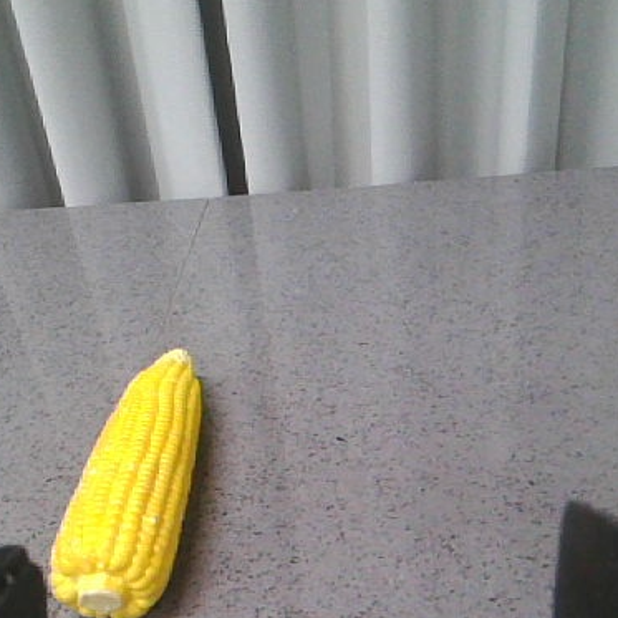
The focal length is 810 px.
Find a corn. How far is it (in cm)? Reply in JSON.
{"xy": [116, 542], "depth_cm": 32.7}
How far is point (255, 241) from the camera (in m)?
0.660
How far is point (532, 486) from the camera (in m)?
0.395
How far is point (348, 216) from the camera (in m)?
0.686
